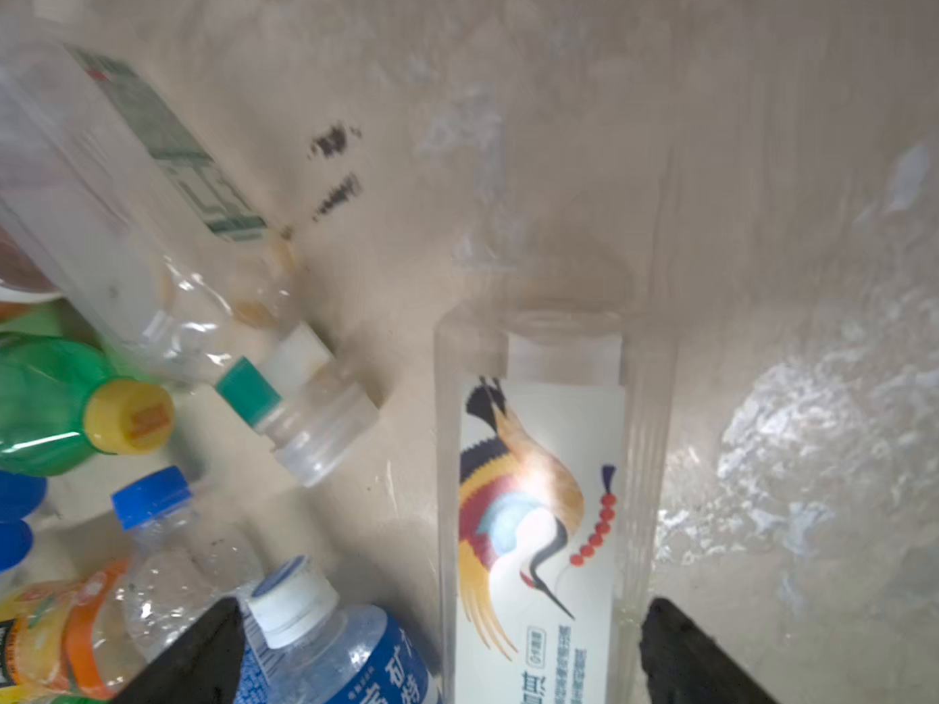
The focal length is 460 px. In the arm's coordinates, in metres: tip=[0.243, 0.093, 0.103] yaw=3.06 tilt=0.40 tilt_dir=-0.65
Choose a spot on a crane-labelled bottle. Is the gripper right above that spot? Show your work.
Crane-labelled bottle: pixel (541, 536)
Going straight down, the gripper lands at: (496, 525)
Offset right in the picture ≈ 0.013 m
Offset up in the picture ≈ -0.001 m
Picture right, in the arm's axes = (cos(yaw), sin(yaw)) = (cos(3.06), sin(3.06)) = (-0.997, 0.082)
Picture up, in the arm's axes = (-sin(yaw), cos(yaw)) = (-0.082, -0.997)
Move = offset right × picture right + offset up × picture up = 0.013 × (-0.997, 0.082) + (-0.001) × (-0.082, -0.997) = (-0.013, 0.002) m
Target = tip + move = (0.243, 0.093) + (-0.013, 0.002) = (0.230, 0.095) m
Distance to move = √((-0.013)² + 0.002²) = 0.013 m
Lined up (within 0.02 m)? 0.013 < 0.02, so yes
